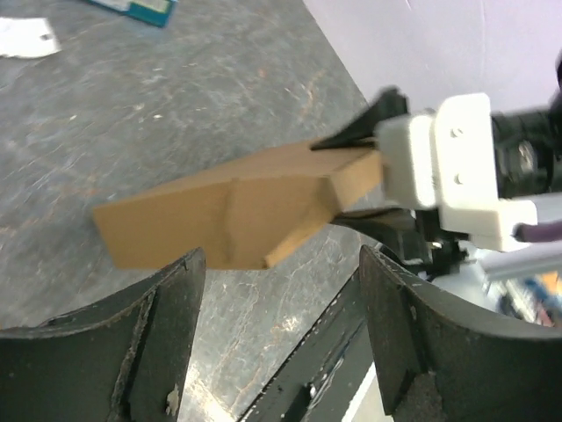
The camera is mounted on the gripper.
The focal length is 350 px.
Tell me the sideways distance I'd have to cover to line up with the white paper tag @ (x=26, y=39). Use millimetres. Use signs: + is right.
-277
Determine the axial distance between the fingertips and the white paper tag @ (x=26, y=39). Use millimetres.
302
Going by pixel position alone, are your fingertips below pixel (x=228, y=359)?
no
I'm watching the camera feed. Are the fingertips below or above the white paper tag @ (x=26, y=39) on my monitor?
below
